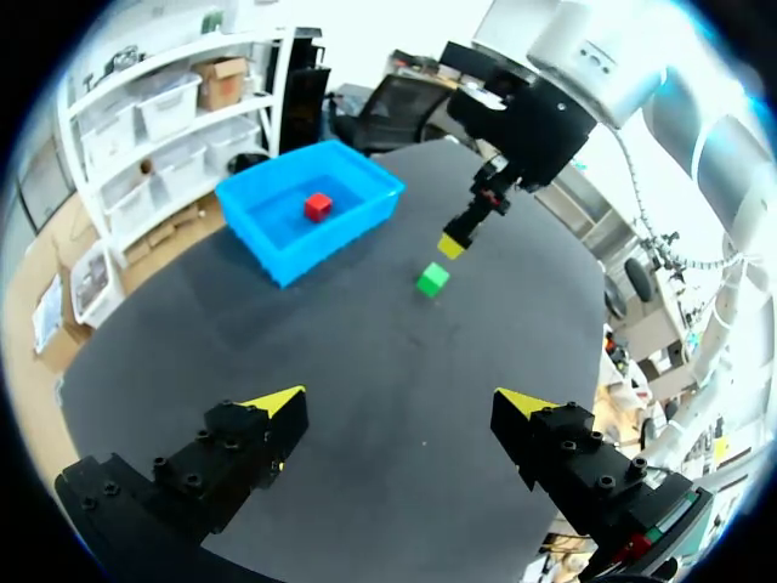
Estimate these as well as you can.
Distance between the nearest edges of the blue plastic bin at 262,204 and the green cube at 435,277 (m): 0.096
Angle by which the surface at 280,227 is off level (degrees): 3
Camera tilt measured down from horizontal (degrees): 54
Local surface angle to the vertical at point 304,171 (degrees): 4
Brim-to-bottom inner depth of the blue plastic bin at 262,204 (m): 0.069
